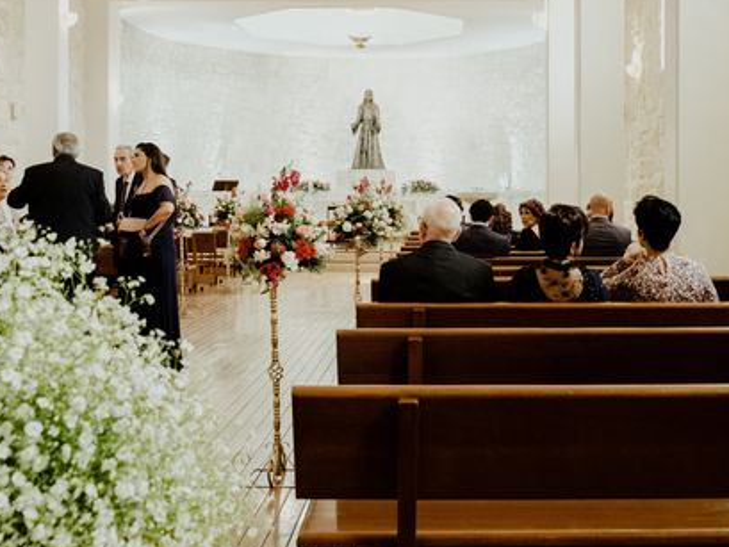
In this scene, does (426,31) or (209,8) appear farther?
(426,31)

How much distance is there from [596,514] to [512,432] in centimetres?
50

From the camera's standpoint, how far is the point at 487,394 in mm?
2284

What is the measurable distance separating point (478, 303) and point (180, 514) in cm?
281

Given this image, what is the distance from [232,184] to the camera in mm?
18217

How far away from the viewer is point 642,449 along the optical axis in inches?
92.5

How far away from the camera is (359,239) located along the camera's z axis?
943cm

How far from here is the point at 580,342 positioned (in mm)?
3019

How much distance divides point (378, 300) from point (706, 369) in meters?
1.70

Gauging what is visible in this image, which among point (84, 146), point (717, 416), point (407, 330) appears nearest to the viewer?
point (717, 416)

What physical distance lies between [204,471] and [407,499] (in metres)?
0.99

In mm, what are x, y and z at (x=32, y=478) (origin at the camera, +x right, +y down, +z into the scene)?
(-385, 237, 1202)

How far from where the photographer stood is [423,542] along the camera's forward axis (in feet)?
8.13

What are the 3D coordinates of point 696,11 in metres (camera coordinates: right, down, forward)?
(1.97, -1.56, 5.73)

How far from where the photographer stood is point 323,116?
2251 centimetres

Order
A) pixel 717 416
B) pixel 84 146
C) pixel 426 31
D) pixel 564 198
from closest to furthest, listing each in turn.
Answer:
pixel 717 416, pixel 564 198, pixel 84 146, pixel 426 31

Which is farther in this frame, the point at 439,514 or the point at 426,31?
the point at 426,31

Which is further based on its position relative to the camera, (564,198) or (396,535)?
(564,198)

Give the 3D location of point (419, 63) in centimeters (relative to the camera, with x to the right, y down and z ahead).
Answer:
(125, -478, 2232)

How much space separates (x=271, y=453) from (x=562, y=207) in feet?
6.39

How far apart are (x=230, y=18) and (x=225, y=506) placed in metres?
17.8

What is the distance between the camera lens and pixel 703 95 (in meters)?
5.72

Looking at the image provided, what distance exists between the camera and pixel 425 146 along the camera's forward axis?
22.3 metres
